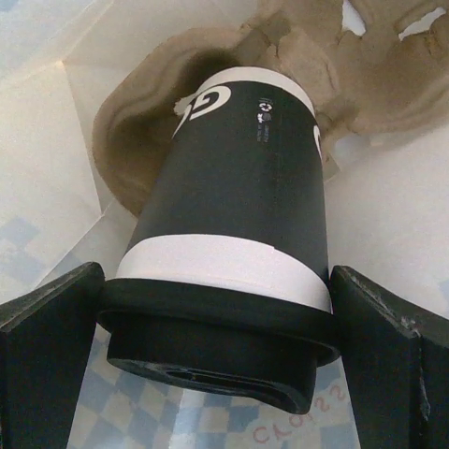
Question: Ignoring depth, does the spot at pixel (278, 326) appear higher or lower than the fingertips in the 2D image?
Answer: lower

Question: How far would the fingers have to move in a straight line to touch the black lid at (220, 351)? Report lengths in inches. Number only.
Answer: 1.6

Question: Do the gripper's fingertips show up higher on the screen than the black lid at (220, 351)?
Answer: yes

